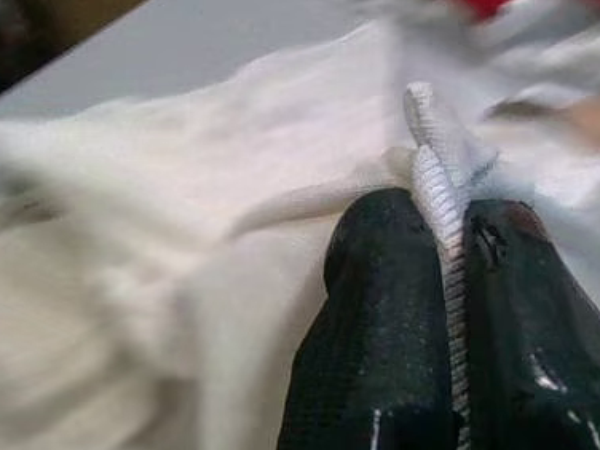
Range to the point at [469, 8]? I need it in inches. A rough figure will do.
Roughly 16 inches
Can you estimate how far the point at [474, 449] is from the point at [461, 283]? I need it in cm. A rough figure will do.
Roughly 2 centimeters
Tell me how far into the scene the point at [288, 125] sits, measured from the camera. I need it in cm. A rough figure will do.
Roughly 42 centimeters
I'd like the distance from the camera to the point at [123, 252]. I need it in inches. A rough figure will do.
Roughly 13 inches
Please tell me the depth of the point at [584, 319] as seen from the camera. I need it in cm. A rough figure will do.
Roughly 6 centimeters
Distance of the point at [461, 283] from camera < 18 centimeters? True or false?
True
